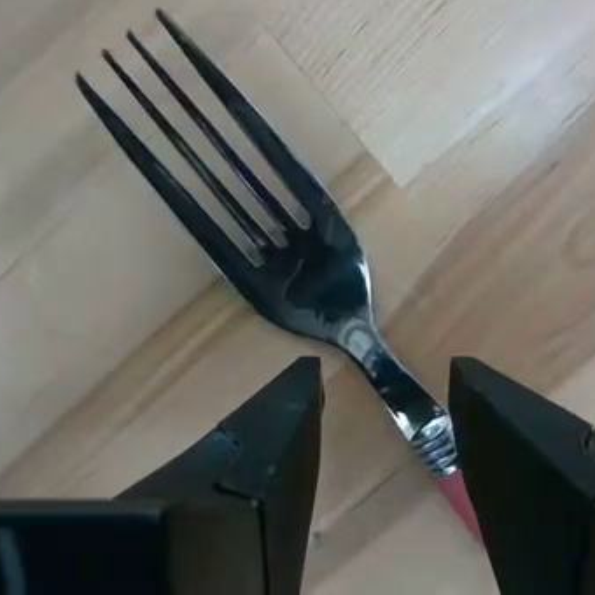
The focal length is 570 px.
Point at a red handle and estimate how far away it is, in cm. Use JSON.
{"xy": [452, 496], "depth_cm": 12.7}
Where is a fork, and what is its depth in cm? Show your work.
Position in the image: (305, 287)
Edge pixels: (265, 316), (357, 241)
Size in the image = √((357 − 265)² + (316 − 241)²) = 119 px
Actual size ≈ 2.5 cm
Distance from the camera = focal length × actual size ÷ size in the image = 570 × 2.5 ÷ 119 = 12.0 cm
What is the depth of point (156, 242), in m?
0.116
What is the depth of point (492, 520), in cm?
8.5
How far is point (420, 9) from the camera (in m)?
0.116
